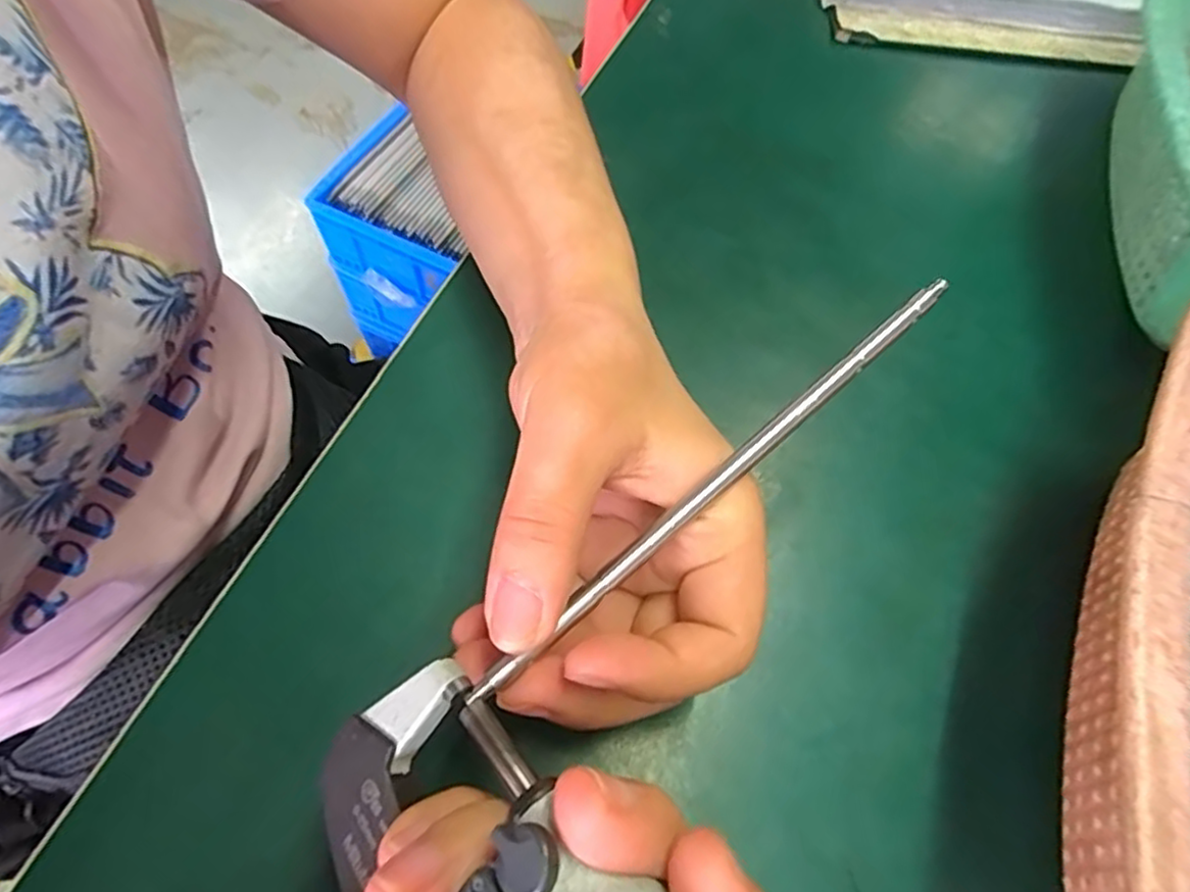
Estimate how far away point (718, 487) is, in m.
0.169
